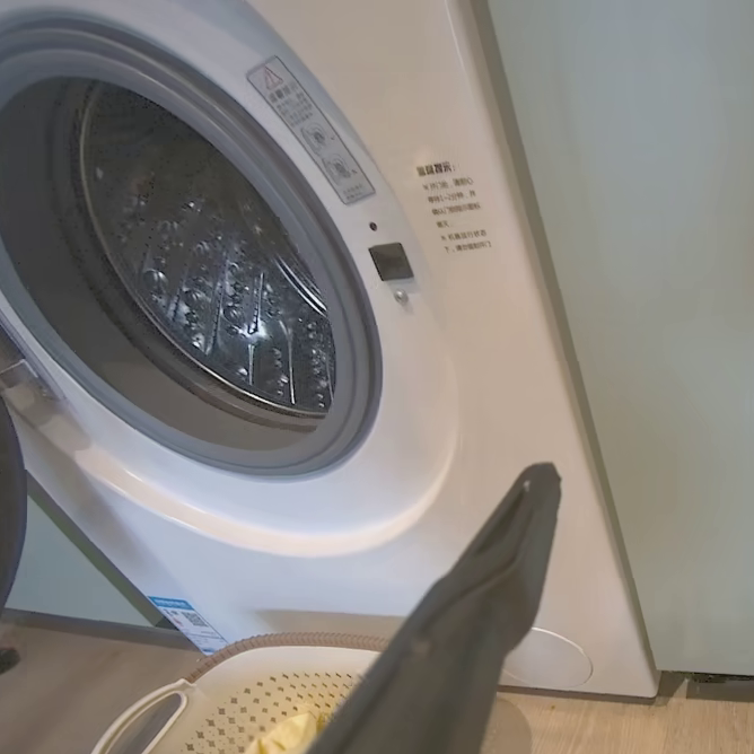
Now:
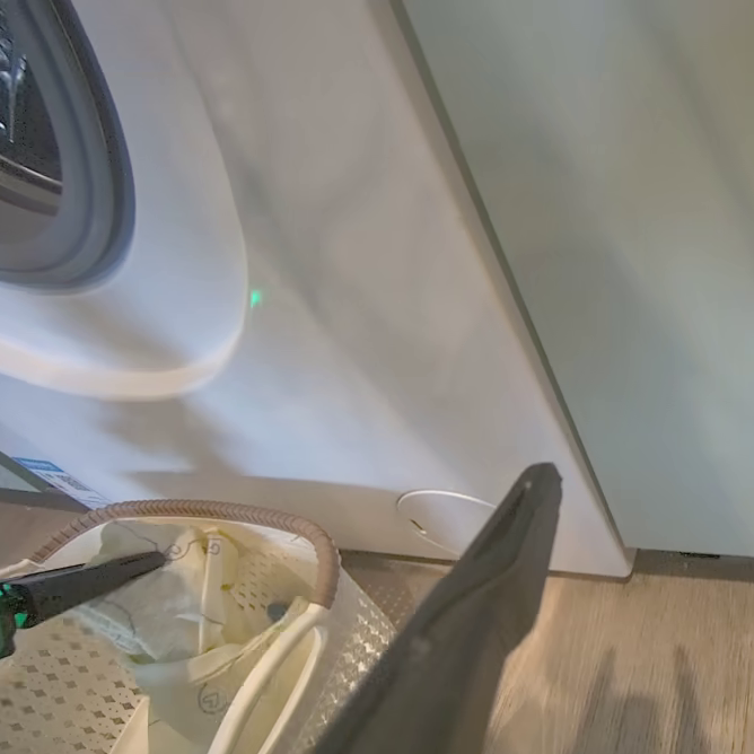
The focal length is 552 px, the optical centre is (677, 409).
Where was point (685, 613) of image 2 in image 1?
[699, 727]
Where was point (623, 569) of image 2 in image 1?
[650, 690]
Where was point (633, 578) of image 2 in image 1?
[657, 700]
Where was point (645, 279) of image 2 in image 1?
[689, 494]
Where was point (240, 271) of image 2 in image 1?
[437, 478]
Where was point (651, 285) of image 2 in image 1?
[693, 497]
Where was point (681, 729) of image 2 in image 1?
out of view
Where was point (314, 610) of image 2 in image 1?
hidden
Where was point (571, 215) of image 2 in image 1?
[653, 462]
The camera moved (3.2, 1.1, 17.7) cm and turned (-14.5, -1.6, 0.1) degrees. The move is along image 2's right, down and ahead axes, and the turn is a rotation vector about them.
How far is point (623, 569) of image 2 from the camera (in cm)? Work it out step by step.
Same point in image 1: (650, 690)
Lens distortion: small
With the camera's turn undone = (650, 690) rotated by (14.5, 1.6, -0.1) degrees = (668, 531)
Shift in x = 668 - 623 = 45 px
Pixels from centre = 668 - 677 = -9 px
Depth = (focal length × move right - pixels from centre × move ahead) / shift = (552 × 3.2 - (-9) × 17.7) / 45 = (1766.4 - (-159.3)) / 45 = 1925.7 / 45 = 42.8 cm
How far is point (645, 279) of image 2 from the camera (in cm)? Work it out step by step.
Same point in image 1: (689, 494)
Lens distortion: small
With the camera's turn undone = (689, 494) rotated by (14.5, 1.6, -0.1) degrees = (704, 353)
Shift in y = 353 - 279 = 74 px
Pixels from centre = 353 - 409 = -56 px
Depth = (focal length × move down - pixels from centre × move ahead) / shift = (552 × 1.1 - (-56) × 17.7) / 74 = (607.2 - (-991.2)) / 74 = 1598.4 / 74 = 21.6 cm
